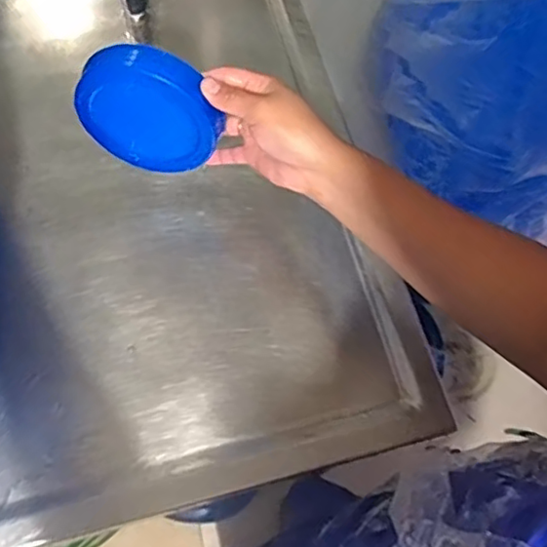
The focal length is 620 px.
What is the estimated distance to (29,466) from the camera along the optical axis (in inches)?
20.39

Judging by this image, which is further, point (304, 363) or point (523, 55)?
point (304, 363)

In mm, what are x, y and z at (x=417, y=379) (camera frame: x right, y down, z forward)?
(127, 93, 551)

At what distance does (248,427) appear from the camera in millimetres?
538

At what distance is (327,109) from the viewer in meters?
0.656

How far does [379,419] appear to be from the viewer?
0.537m

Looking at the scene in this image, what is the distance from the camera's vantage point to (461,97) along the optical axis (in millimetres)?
462

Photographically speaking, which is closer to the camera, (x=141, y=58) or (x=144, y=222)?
(x=141, y=58)

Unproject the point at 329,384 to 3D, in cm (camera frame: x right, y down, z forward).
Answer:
(4.9, 9.8, 55.1)

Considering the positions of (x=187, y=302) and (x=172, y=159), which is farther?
(x=187, y=302)

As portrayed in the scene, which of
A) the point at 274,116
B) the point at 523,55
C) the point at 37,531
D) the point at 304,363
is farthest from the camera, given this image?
the point at 304,363

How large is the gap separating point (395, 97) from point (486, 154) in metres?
0.129

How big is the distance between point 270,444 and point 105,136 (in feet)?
0.967

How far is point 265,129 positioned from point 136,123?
12.1 cm

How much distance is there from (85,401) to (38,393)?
0.042 m

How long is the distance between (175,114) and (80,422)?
0.274 m

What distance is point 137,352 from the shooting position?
55.9 cm

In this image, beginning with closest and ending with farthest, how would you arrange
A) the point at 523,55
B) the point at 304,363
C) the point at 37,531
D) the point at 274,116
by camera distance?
the point at 523,55, the point at 274,116, the point at 37,531, the point at 304,363

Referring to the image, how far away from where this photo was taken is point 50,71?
67.3 cm

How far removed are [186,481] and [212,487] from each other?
0.071 ft

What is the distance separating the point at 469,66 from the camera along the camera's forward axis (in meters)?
0.438

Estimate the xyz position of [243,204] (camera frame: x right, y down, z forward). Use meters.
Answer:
(-0.030, -0.069, 0.608)

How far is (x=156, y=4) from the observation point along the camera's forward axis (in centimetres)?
74.4
